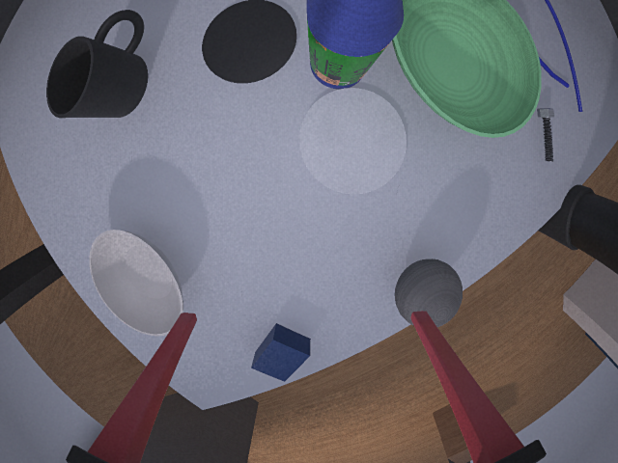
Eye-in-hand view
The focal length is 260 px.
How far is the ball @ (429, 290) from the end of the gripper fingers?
14.0 centimetres.

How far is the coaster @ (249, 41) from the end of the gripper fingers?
21.9 centimetres.

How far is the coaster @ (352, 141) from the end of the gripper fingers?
16.0 centimetres.

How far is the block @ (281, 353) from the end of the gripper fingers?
18.9 centimetres.

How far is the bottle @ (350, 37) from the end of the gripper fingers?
12.3 centimetres.

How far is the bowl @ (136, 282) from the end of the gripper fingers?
26.6 centimetres.

